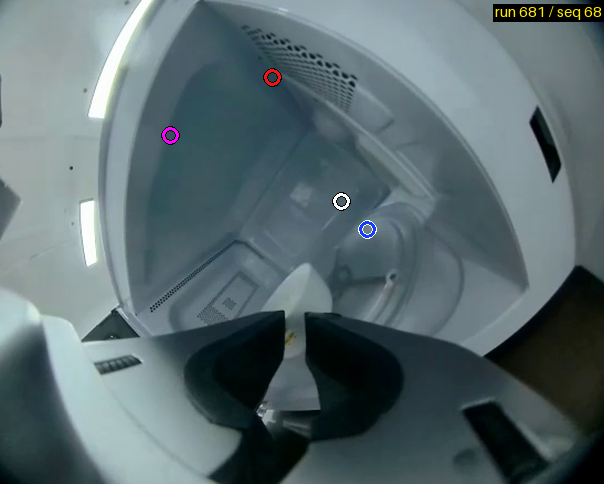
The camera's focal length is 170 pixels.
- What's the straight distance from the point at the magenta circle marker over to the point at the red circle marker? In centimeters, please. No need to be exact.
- 8 cm.
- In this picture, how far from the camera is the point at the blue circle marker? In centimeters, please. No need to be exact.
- 22 cm.
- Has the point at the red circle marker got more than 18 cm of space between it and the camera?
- No.
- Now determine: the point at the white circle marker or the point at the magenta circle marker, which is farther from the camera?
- The point at the white circle marker.
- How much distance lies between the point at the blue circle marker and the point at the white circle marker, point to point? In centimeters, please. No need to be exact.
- 11 cm.
